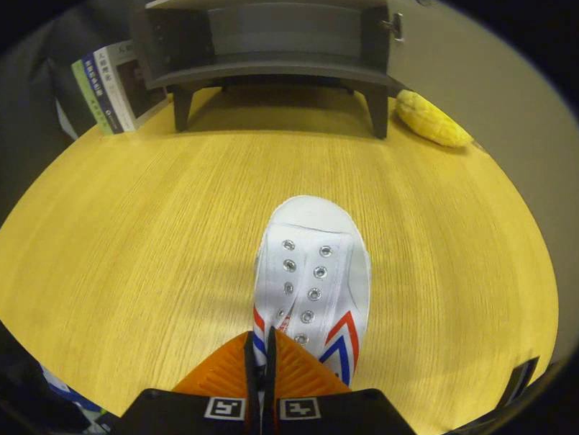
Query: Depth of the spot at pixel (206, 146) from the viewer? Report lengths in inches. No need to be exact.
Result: 12 in
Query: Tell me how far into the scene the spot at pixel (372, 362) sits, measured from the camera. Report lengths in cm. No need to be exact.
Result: 14 cm
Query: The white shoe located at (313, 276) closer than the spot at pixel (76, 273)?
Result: Yes
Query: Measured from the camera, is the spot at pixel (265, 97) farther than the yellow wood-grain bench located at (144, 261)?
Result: Yes
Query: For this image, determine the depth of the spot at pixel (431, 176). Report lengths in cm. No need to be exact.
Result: 27 cm
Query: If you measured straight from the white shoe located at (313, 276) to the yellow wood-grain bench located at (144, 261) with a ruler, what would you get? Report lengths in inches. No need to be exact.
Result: 6 in
